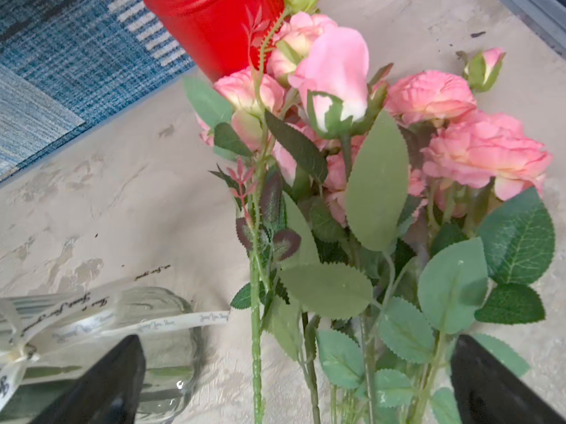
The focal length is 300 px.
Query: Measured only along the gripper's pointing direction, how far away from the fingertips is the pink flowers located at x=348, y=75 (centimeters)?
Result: 13.0 centimeters
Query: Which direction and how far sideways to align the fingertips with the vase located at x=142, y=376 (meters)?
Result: left 0.054 meters
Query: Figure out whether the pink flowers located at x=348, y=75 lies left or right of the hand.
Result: right
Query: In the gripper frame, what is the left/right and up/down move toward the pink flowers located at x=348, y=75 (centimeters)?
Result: right 2.2 centimeters; up 6.1 centimeters
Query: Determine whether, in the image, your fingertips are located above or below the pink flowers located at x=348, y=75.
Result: below
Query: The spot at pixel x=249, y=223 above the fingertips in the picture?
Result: yes
